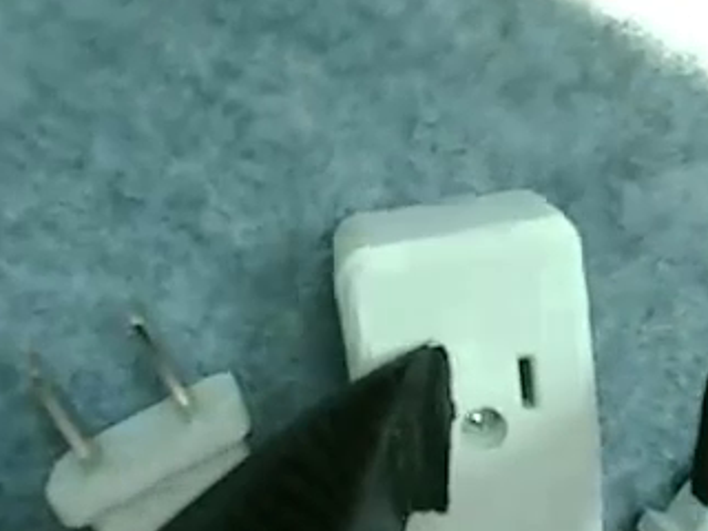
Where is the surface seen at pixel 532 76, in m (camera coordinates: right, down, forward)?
(0.022, -0.024, 0.123)

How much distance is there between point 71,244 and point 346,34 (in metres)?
0.041

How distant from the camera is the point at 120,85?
119 mm

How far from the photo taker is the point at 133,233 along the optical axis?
12.5 cm

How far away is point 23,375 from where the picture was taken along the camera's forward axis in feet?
0.426

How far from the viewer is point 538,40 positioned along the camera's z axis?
12.1 centimetres

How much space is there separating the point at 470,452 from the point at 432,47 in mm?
50

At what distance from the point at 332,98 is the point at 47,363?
47 mm

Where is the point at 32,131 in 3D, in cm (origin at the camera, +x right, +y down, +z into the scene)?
(-3.6, -1.5, 12.0)

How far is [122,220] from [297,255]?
0.069 feet

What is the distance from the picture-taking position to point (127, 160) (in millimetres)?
122

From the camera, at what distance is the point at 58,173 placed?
0.122 meters

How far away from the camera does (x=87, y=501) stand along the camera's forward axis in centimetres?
12.6

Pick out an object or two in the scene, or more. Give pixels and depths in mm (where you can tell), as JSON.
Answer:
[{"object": "prongs", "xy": [162, 359], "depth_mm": 129}, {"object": "outlet socket", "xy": [509, 302]}, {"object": "loose two-prong plug", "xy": [149, 459]}]

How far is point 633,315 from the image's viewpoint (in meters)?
0.133
